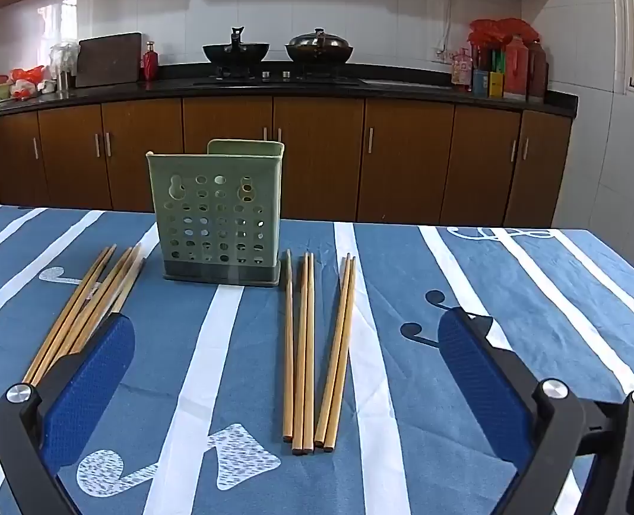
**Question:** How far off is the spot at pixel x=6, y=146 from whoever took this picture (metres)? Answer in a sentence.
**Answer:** The estimated depth of the spot at pixel x=6, y=146 from the camera is 1.274 m.

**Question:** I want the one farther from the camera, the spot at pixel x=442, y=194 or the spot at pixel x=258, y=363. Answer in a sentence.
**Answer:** Of the spot at pixel x=442, y=194 and the spot at pixel x=258, y=363, the one sitting further away is the spot at pixel x=442, y=194.

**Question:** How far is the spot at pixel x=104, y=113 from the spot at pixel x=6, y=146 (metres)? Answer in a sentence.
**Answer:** A string stretched from the spot at pixel x=104, y=113 to the spot at pixel x=6, y=146 would measure 0.643 m.

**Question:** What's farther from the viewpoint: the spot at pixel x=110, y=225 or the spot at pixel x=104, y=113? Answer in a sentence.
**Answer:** Depth comparison of the spot at pixel x=110, y=225 and the spot at pixel x=104, y=113: the farther is the spot at pixel x=104, y=113.

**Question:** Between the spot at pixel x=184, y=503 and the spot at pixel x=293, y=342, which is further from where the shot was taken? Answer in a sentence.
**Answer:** In terms of distance to the camera, between the spot at pixel x=293, y=342 and the spot at pixel x=184, y=503 the larger belongs to the spot at pixel x=293, y=342.

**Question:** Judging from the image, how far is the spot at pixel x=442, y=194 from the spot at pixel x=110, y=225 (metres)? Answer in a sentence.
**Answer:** The distance separating the spot at pixel x=442, y=194 and the spot at pixel x=110, y=225 is roughly 1.464 m.

